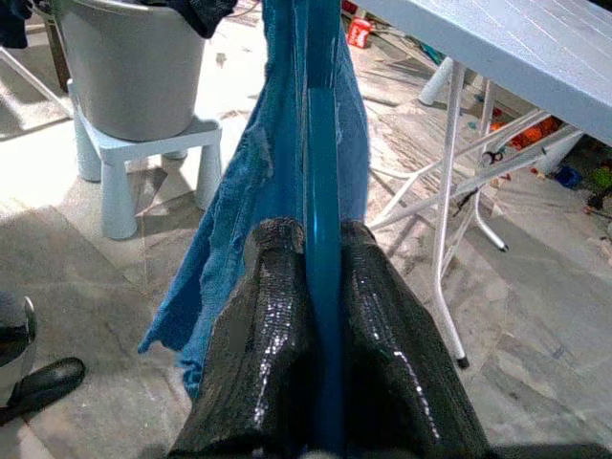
- Give the depth of point (340, 445) relative to the camera.
[1] 12.6 centimetres
[2] 6.2 centimetres
[3] 1.5 centimetres
[4] 3.1 centimetres
- [2]
- distance from the white stool at (144, 154) to point (418, 225)?
[1] 23.2 centimetres
[2] 177.3 centimetres
[3] 90.1 centimetres
[4] 45.7 centimetres
- [3]
- Quick one: depth of the white stool at (144, 154)?
[1] 40.6 centimetres
[2] 60.6 centimetres
[3] 90.6 centimetres
- [3]
- From where the camera stands, is point (27, 127) or point (468, 48) closer?
[1] point (27, 127)
[2] point (468, 48)
- [2]
